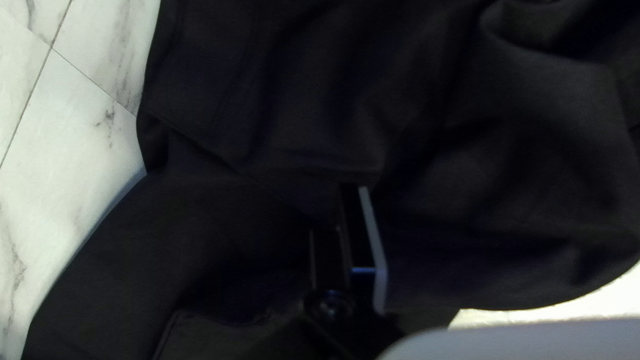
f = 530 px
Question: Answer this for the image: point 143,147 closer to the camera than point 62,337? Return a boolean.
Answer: true

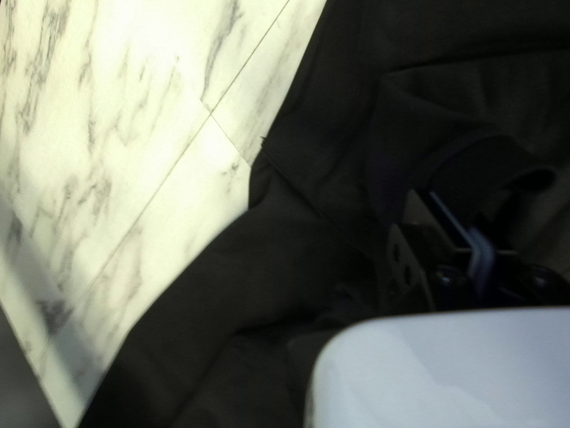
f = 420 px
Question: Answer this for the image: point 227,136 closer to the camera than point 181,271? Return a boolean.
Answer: true

